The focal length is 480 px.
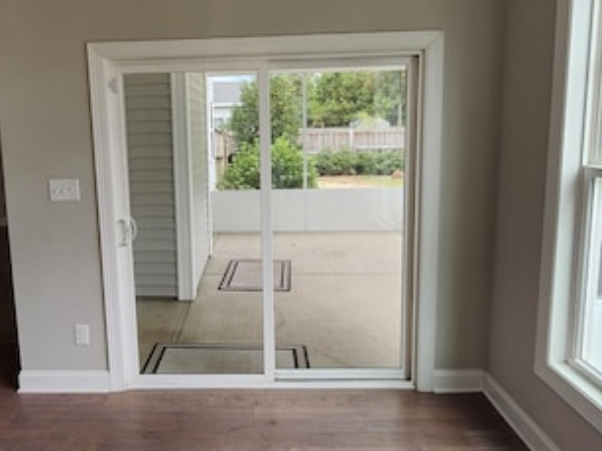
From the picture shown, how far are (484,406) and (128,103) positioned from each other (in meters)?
3.16

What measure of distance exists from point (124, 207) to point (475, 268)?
204cm

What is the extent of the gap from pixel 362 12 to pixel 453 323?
5.94 ft

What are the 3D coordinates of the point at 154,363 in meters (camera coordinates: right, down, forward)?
(-1.02, 0.93, 3.22)

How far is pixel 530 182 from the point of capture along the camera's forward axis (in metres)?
2.45

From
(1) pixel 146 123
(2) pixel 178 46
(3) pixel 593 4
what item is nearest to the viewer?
(3) pixel 593 4

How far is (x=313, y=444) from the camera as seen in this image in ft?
8.05

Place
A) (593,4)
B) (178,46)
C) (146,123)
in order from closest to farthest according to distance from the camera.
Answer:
(593,4)
(178,46)
(146,123)

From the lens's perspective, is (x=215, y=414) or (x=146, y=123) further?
(x=146, y=123)

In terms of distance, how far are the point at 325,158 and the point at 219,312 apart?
1.61 metres

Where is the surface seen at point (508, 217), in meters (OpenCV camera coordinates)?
(1.05, -0.05, 2.66)

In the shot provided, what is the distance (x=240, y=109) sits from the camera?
3049mm

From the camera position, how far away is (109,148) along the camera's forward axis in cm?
255

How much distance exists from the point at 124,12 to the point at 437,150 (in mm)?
1845

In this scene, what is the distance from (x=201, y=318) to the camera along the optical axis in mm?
3881

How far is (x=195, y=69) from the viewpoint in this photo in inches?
103

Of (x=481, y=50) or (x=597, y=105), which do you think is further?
(x=481, y=50)

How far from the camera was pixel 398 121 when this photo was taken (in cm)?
302

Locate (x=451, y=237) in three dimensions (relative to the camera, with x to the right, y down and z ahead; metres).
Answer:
(0.81, 0.05, 2.82)

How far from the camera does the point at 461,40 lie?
8.54 ft

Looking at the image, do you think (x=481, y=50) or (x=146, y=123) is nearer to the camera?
(x=481, y=50)

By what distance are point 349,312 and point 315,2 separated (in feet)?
8.10

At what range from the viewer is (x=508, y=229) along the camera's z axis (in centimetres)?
266
